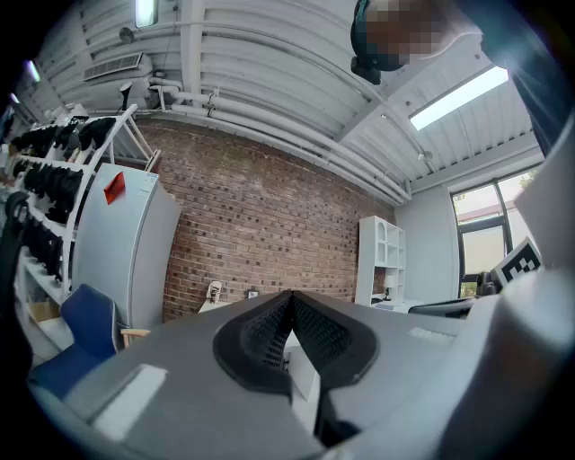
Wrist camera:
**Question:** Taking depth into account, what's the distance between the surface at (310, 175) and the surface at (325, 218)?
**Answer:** Somewhere around 57.3 centimetres.

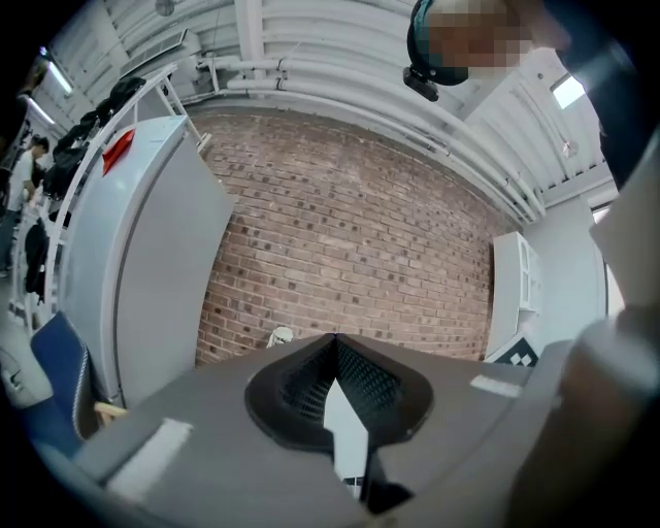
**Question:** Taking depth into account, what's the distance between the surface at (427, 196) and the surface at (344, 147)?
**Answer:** Somewhere around 71.4 centimetres.

